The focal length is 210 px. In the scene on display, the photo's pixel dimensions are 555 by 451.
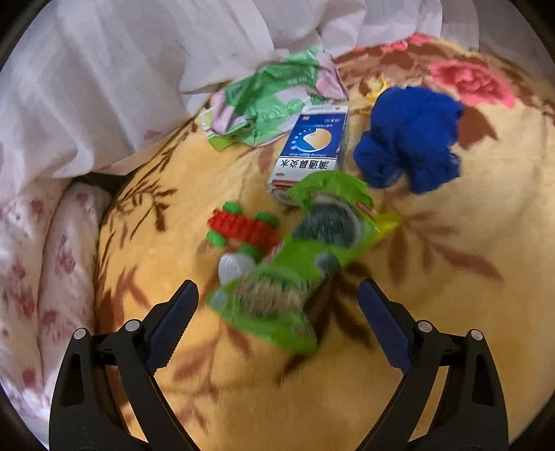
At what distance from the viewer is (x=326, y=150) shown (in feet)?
0.540

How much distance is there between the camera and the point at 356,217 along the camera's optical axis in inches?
4.47

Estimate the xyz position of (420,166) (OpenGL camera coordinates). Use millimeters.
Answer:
(116, 49, -141)

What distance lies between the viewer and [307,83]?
21.4cm

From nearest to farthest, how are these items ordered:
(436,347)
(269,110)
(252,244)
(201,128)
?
(436,347) → (252,244) → (269,110) → (201,128)

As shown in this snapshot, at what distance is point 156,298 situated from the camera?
19.5 centimetres

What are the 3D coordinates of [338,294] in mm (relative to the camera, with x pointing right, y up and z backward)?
(42, -48, -139)

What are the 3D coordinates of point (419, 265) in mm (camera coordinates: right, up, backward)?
(101, -29, -127)

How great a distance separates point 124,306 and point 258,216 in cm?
22.3

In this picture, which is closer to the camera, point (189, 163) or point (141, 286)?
point (141, 286)

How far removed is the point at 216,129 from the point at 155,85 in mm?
227

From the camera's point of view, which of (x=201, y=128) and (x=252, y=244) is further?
(x=201, y=128)

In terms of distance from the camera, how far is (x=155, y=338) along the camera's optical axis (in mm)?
63

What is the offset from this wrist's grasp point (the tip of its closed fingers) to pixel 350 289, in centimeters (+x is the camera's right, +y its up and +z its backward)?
(5.0, -0.9, -0.8)

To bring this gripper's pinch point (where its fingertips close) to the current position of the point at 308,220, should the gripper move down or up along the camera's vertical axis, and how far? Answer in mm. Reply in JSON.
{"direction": "up", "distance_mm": 38}

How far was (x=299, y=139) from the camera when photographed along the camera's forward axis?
181 millimetres

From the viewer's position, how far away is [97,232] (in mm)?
322

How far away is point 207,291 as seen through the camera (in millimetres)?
178

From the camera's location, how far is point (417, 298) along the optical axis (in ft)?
0.370

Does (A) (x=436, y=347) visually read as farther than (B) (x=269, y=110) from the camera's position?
No

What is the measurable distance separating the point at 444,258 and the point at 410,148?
8.5cm

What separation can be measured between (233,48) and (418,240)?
0.397m

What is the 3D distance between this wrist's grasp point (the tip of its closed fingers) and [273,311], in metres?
0.022

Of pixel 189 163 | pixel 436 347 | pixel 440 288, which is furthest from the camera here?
pixel 189 163

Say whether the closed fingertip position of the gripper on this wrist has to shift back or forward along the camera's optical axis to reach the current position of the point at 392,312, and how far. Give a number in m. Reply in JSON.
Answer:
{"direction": "back", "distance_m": 0.055}

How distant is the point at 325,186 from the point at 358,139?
0.379 ft

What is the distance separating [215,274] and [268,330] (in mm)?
87
